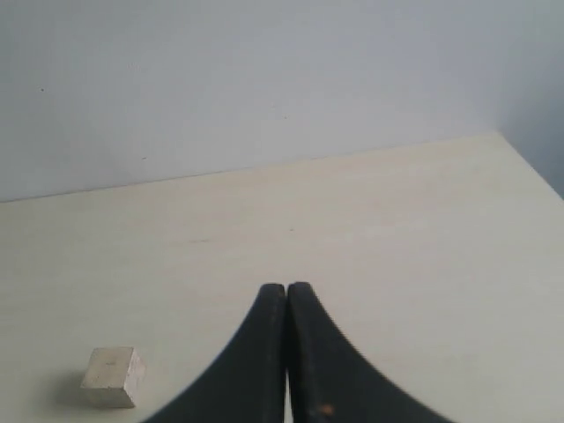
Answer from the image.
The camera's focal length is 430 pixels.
**Not the pixel distance, the real one: how far is the point at [28, 116] from the small cube seen at [113, 376]? In centimetres, please.**
It's about 35.6 centimeters.

**Is the small cube seen at [113, 376] at a shallower depth than the point at [28, 116]? Reply YES or NO.**
YES

**The point at [343, 363] is it farther from camera than the point at [189, 298]? Reply YES or NO.**
NO

**The point at [93, 361] or the point at [548, 270], which one's closer?**
The nearer one is the point at [93, 361].

